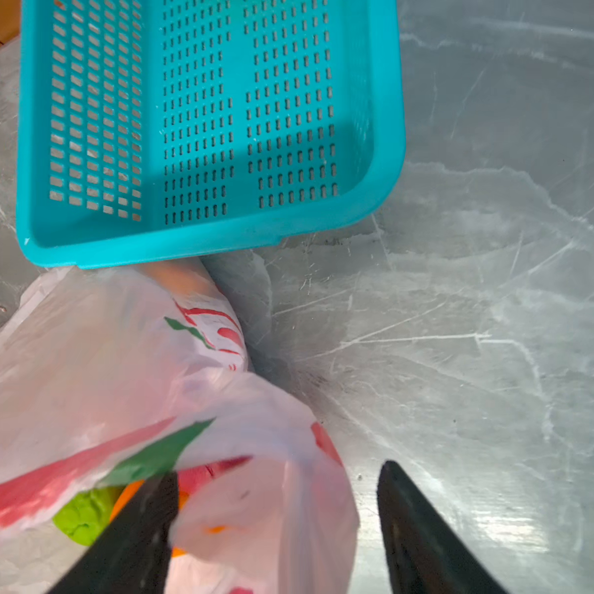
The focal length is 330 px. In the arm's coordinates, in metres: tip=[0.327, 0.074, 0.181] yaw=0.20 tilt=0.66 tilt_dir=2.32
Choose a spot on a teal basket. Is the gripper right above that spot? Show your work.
Teal basket: at (214, 120)
Where the gripper would land: (357, 378)
Error right in the image ≈ -0.125 m
Error up in the image ≈ 0.213 m
Image right, in the arm's axes = (cos(yaw), sin(yaw)) = (cos(0.20), sin(0.20)) = (0.980, 0.199)
Image up, in the arm's axes = (-sin(yaw), cos(yaw)) = (-0.199, 0.980)
Move = error right · image right + error up · image up = -0.125 · (0.980, 0.199) + 0.213 · (-0.199, 0.980) = (-0.165, 0.184) m
Goal = tip + move = (0.327, 0.074) + (-0.165, 0.184) = (0.162, 0.258) m
Length of the move = √((-0.165)² + 0.184²) = 0.247 m
Lined up (within 0.02 m)? 0.247 ≥ 0.02, so no
